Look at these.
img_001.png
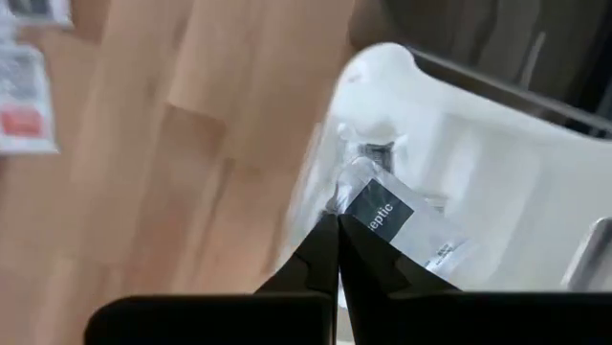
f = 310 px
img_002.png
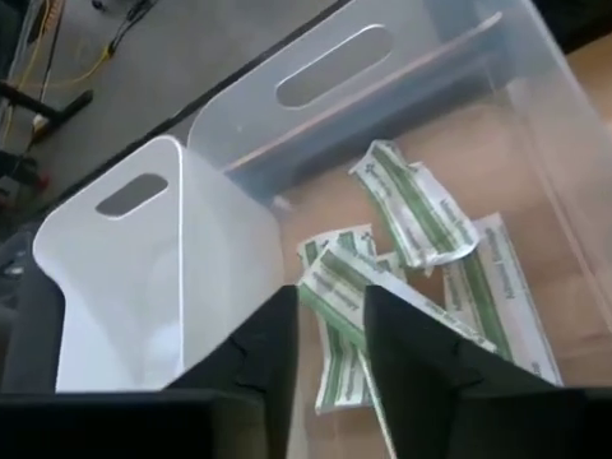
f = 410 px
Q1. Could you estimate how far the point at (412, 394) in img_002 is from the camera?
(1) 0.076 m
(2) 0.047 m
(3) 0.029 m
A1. 1

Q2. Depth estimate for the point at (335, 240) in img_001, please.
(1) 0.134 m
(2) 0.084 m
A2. 2

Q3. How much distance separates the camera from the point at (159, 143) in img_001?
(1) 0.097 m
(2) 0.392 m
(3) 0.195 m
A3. 3

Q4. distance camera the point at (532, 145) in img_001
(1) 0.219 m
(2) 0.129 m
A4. 1

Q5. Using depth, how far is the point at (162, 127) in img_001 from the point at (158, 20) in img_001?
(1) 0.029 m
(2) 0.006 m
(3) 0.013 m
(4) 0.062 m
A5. 4

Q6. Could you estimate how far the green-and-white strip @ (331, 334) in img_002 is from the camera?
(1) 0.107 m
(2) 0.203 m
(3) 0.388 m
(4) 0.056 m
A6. 2

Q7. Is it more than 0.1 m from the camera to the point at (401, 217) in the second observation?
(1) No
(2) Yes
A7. 2

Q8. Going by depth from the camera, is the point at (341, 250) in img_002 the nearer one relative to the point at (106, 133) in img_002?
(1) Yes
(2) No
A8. 1

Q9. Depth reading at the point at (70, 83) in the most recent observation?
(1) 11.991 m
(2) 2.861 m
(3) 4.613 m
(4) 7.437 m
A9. 2

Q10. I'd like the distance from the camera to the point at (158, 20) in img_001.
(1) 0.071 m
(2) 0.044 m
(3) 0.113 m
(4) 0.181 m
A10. 4

